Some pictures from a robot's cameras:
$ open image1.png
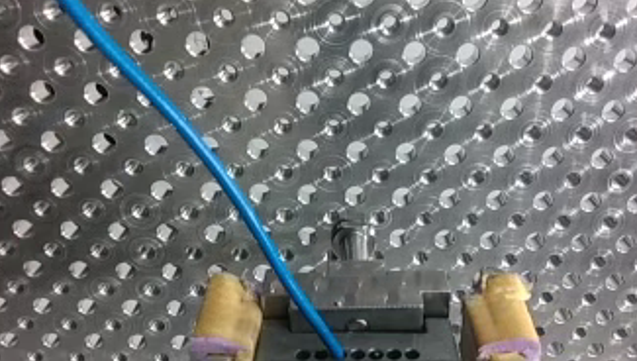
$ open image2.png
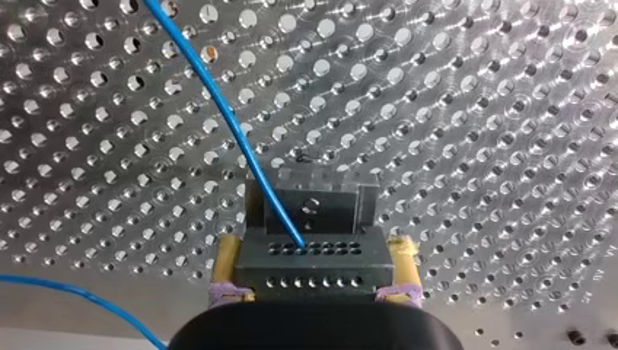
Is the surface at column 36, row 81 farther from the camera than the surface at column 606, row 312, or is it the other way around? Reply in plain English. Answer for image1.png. I think the surface at column 606, row 312.
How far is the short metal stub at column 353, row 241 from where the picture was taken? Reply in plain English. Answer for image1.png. I'd estimate 24.2 centimeters.
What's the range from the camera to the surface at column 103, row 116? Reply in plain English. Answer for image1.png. 23.5 centimeters or so.
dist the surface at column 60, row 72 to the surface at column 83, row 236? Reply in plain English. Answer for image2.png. Roughly 10.8 centimeters.
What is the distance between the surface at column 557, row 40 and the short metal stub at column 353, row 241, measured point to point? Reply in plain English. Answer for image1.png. 11.0 centimeters or so.
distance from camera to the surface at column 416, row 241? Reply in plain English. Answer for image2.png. 28.6 centimeters or so.
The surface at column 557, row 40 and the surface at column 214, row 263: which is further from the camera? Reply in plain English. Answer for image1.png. I'd go with the surface at column 214, row 263.
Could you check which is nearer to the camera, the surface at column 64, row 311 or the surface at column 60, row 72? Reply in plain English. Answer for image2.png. The surface at column 60, row 72 is nearer the lens.
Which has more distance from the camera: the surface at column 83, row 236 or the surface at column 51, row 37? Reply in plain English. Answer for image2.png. The surface at column 83, row 236 is the farther one.
